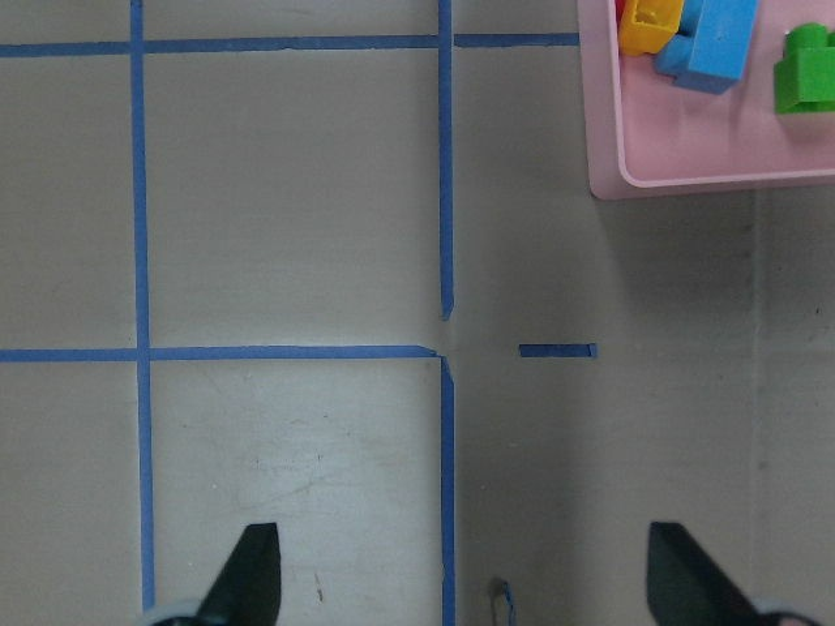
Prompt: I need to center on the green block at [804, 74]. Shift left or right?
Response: right

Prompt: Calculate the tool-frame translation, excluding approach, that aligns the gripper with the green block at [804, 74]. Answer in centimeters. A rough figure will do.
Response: 26cm right / 20cm up

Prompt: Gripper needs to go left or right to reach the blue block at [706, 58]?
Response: right

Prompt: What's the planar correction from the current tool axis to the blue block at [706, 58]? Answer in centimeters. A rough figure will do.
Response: 19cm right / 21cm up

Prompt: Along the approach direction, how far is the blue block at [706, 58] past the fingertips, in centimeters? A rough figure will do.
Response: about 29cm

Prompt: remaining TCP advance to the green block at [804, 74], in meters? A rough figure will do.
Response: about 0.29m

